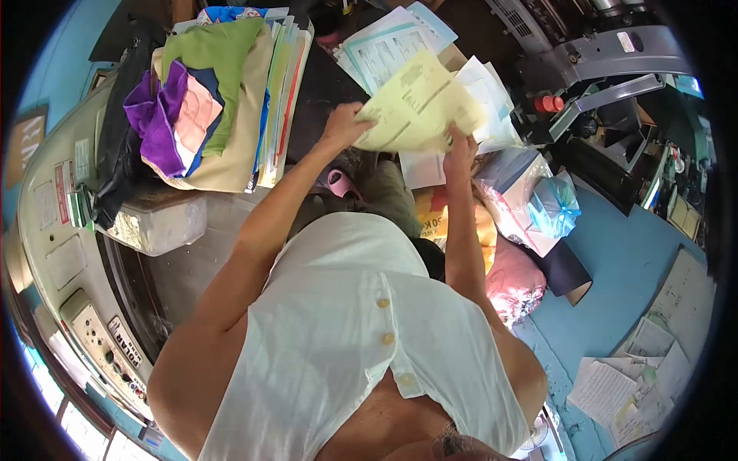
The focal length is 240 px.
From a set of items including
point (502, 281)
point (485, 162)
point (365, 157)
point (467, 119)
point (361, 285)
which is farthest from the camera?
point (365, 157)

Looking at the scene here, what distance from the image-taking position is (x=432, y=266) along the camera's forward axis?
47.5 centimetres

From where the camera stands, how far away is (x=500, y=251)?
105.9cm

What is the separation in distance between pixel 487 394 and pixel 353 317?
5.97 inches

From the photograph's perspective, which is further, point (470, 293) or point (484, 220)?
point (484, 220)

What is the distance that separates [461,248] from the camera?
45.0cm

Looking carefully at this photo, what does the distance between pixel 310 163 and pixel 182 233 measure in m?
0.285

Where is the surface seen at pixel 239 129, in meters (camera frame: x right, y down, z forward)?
(-0.171, -0.133, 0.283)

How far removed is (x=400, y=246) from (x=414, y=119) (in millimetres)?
277

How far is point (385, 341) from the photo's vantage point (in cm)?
18.4

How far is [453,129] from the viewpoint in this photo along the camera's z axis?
47.8 cm

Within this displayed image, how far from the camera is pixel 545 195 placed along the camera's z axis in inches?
20.95

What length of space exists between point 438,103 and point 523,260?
2.913ft

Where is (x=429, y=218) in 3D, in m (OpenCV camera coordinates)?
(0.239, -0.018, 0.795)

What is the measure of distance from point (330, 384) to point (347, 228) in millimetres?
278

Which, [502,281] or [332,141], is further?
[502,281]

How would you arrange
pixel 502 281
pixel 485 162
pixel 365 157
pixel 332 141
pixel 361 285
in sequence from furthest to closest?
pixel 365 157 → pixel 502 281 → pixel 485 162 → pixel 332 141 → pixel 361 285

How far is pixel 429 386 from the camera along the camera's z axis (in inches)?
5.92

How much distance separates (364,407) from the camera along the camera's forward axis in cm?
14.0

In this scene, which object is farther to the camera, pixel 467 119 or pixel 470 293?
pixel 467 119

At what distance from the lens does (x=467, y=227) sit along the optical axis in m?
0.451

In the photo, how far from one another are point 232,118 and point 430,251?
1.427ft

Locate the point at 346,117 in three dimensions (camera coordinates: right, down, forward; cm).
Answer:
(-2.7, -19.6, 40.5)
